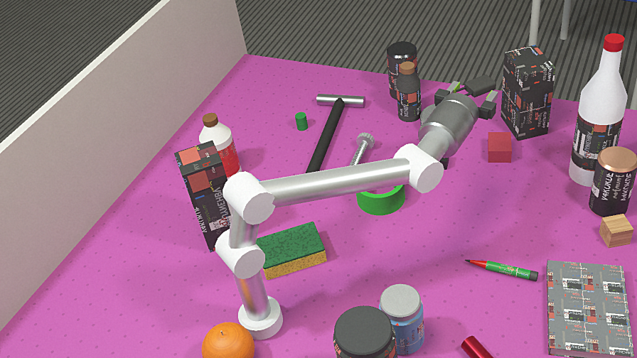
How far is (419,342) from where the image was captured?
1.070 metres

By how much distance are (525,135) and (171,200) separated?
2.439 ft

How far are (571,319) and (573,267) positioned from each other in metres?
0.106

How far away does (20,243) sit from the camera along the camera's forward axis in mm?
1228

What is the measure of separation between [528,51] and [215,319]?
2.605 ft

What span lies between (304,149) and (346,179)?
19.40 inches

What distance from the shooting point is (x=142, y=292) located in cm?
124.9

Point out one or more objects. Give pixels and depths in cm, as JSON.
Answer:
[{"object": "block", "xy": [499, 147], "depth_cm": 136.1}, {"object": "plug", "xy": [478, 86], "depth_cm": 116.7}, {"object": "bottle", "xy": [408, 93], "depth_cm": 145.1}, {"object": "can", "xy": [613, 181], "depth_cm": 116.5}]

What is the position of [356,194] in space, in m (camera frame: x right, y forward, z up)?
(0.074, 1.324, -0.031)

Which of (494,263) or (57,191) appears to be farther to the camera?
(57,191)

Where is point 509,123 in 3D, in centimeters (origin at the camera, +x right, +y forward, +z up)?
(40.1, 143.5, 11.7)

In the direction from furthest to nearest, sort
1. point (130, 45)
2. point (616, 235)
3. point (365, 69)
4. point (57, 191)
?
1. point (365, 69)
2. point (130, 45)
3. point (57, 191)
4. point (616, 235)

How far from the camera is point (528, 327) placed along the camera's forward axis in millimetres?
1089

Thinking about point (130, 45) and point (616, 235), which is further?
point (130, 45)

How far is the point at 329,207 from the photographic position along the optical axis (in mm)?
1345

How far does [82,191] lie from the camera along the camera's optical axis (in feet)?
4.422

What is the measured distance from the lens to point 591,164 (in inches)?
49.44

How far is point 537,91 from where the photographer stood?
52.58 inches
